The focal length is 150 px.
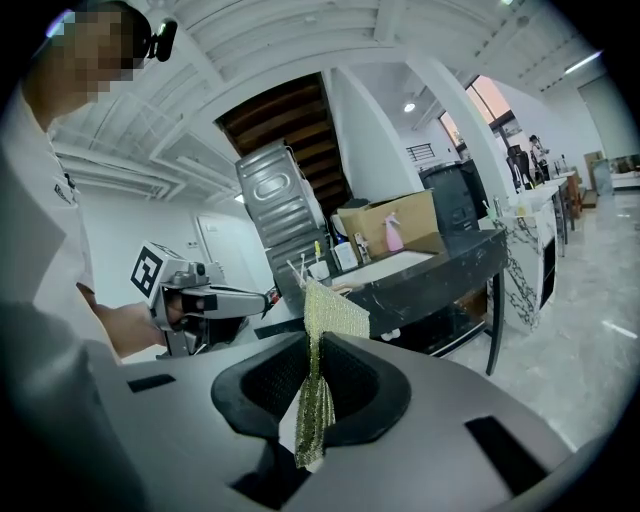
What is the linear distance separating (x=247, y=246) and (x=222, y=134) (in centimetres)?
261.6

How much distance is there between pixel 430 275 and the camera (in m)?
0.401

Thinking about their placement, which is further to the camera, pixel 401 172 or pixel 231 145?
pixel 231 145

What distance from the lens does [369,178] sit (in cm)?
172.9

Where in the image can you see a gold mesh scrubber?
(330,311)

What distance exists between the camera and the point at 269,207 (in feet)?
3.767

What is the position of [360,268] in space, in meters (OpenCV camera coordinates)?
(0.229, 0.068, 0.798)

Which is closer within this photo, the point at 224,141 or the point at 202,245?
the point at 224,141

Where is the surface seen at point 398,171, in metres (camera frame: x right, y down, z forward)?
(0.688, -0.723, 1.107)

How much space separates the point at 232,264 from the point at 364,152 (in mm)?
2929

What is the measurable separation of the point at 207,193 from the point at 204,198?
5.14 inches

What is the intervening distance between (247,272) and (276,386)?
3485 mm

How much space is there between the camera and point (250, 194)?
3.750 feet

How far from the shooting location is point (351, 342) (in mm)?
86

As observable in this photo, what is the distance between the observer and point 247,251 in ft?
11.424

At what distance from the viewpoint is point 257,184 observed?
44.54 inches

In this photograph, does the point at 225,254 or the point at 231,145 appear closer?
the point at 231,145

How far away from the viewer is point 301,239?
3.829ft
